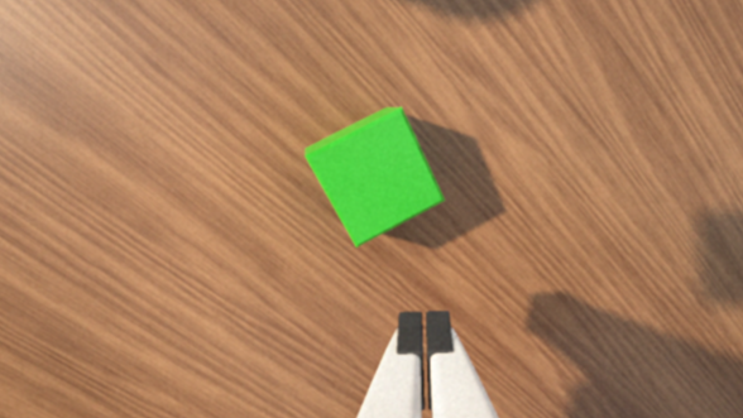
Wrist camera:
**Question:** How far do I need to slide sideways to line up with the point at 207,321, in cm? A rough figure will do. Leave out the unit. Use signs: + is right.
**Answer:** -8

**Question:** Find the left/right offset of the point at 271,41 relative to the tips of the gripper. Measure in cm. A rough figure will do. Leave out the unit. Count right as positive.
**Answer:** -5

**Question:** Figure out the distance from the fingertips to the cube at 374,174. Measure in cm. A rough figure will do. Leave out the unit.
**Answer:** 5

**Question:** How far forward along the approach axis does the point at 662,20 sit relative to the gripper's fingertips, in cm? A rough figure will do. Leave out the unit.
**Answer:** 10

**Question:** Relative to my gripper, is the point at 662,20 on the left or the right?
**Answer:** right

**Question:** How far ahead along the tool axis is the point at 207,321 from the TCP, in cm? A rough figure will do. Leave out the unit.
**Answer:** 4

